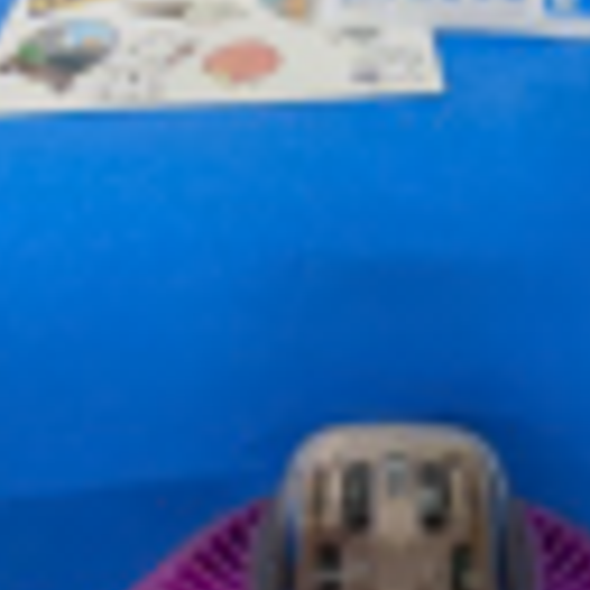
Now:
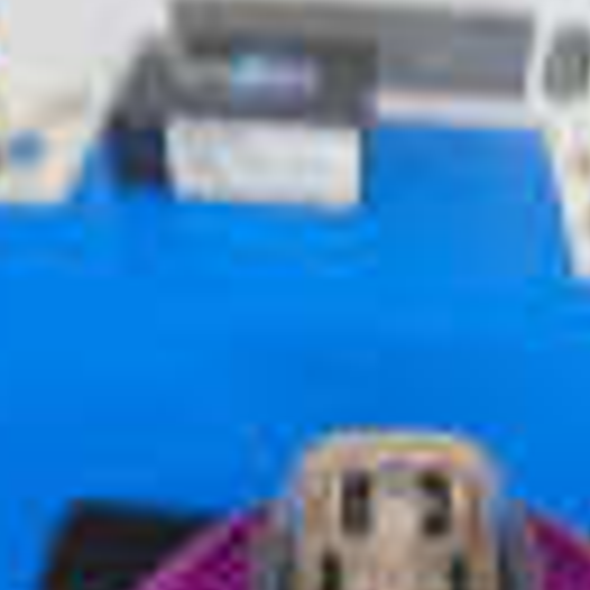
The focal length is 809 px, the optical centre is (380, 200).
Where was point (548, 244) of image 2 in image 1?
out of view
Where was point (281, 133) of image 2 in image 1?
out of view
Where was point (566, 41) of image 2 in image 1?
out of view
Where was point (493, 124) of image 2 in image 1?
out of view
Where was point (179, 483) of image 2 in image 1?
out of view
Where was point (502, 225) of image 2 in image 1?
out of view
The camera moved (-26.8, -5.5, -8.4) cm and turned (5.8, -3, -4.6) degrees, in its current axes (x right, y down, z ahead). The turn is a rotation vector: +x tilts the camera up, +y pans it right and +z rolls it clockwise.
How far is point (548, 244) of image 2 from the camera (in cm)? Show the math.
In image 1: out of view, so can't triangulate
Estimated depth ≈ 43.4 cm
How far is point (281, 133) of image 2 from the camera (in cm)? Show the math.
In image 1: out of view, so can't triangulate
Estimated depth ≈ 42.1 cm
